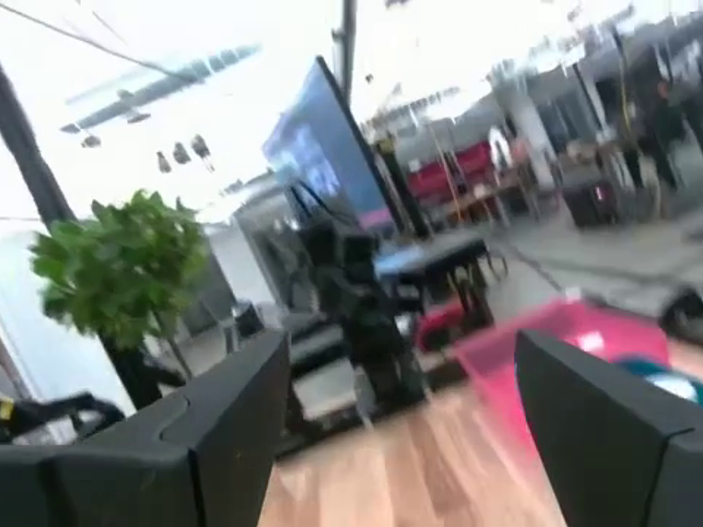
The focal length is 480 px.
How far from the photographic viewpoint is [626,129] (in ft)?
14.56

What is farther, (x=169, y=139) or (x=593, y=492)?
(x=169, y=139)

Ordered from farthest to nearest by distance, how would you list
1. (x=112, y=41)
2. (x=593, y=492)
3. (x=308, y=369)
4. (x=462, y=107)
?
(x=462, y=107), (x=112, y=41), (x=308, y=369), (x=593, y=492)

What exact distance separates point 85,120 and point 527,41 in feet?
13.94

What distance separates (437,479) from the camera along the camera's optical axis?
22.13 inches

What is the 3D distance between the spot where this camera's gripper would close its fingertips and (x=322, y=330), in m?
1.43

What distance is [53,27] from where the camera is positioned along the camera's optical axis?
141.17 inches

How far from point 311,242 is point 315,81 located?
2.353 feet

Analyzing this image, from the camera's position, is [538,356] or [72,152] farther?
[72,152]

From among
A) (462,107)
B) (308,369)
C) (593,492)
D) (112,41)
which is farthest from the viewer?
(462,107)

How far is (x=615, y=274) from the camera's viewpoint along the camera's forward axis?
3352mm

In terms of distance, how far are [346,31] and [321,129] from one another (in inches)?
129.09

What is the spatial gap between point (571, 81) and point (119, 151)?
4.40 metres

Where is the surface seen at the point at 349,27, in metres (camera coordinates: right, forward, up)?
(-0.020, 4.098, 2.056)

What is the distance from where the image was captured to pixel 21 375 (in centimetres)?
380.9

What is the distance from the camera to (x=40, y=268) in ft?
2.19

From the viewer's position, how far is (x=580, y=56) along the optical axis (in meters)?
4.62

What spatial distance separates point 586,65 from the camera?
4.60 meters

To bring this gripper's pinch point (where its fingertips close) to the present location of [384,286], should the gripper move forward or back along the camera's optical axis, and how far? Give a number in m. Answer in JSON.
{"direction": "forward", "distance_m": 0.509}

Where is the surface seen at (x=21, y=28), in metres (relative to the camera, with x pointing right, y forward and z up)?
(-2.427, 3.460, 1.726)

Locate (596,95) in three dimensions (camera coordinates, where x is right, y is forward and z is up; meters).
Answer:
(2.415, 4.605, 1.653)

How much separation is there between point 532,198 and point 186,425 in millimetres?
5323

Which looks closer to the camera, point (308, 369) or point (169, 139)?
point (308, 369)

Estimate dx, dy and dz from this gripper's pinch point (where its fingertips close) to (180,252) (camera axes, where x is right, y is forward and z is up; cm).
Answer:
(-26.2, 58.6, 3.5)

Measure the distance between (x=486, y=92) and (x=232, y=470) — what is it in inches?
206.52

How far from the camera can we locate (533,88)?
187.85 inches

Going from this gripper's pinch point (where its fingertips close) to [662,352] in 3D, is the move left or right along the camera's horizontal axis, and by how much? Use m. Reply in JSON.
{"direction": "right", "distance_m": 0.330}
